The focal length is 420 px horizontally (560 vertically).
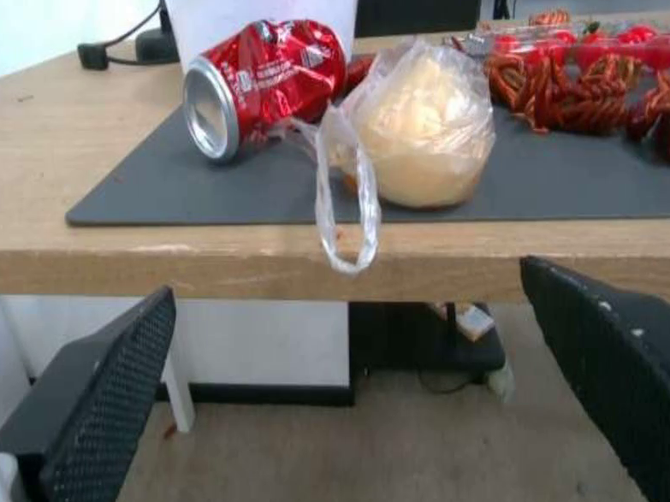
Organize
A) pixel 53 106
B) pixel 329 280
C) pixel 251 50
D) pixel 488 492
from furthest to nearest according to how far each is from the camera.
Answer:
1. pixel 488 492
2. pixel 53 106
3. pixel 251 50
4. pixel 329 280

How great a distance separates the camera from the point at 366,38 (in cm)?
69.3

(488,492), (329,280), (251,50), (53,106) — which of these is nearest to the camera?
(329,280)

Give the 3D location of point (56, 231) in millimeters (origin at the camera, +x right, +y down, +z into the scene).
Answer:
(-180, -10, 258)

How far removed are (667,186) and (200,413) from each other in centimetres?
113.8

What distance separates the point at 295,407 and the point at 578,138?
99.1cm

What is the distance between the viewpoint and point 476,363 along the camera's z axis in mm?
1201

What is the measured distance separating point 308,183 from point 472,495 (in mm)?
915

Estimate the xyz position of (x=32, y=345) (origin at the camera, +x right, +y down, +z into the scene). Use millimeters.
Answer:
(-888, 210, 1166)

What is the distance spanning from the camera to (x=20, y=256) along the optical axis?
0.803 ft

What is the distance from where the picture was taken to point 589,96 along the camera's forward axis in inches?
12.23

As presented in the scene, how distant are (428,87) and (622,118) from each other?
0.591 feet

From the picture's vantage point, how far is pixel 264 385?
3.892 feet

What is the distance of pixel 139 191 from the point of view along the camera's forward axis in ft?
0.938

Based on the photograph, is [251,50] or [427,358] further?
[427,358]

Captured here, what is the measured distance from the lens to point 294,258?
22.4 cm

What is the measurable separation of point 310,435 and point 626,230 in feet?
3.223

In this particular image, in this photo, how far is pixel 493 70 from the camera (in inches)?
14.39

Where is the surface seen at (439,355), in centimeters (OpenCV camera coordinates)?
(30.4, 22.8, 123.5)

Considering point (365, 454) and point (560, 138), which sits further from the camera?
point (365, 454)

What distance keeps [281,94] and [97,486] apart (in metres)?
0.270

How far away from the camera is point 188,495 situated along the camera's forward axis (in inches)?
39.14
